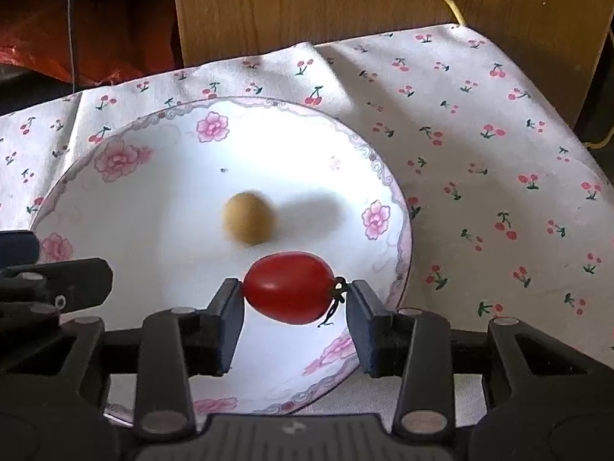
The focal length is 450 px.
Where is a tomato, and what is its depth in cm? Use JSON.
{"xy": [289, 287], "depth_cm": 13.4}
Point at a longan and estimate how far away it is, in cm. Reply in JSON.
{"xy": [248, 219], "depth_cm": 20.3}
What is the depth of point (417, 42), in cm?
33.4
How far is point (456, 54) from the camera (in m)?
0.321
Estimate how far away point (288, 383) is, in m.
0.155
